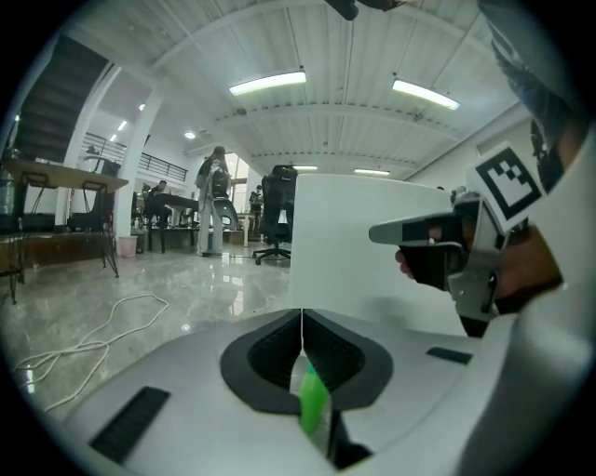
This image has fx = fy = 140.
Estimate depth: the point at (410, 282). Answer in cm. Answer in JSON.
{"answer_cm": 33.7}
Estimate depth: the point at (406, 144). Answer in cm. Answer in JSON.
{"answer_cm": 280.2}
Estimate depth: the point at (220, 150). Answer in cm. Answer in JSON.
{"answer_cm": 171.7}
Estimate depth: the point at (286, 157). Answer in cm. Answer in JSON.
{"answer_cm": 431.0}
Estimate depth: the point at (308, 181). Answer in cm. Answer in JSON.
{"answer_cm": 36.5}
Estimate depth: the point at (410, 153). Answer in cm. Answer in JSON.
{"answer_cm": 315.1}
